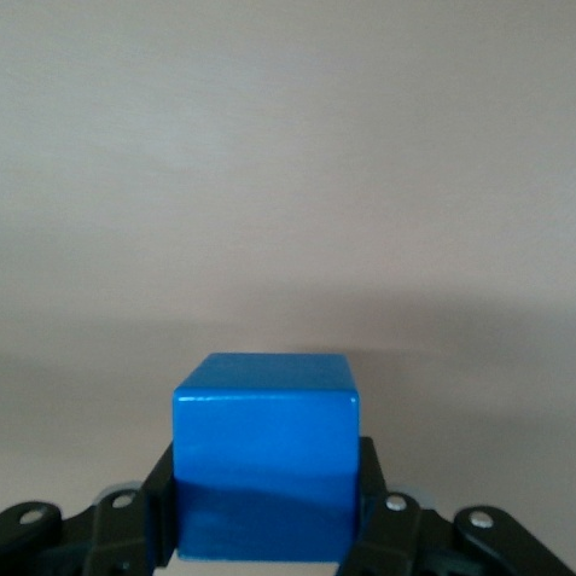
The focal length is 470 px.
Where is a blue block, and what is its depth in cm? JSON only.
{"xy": [265, 423], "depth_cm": 12.7}
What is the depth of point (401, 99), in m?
0.236
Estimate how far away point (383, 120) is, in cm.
23.8
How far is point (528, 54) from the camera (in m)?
0.229
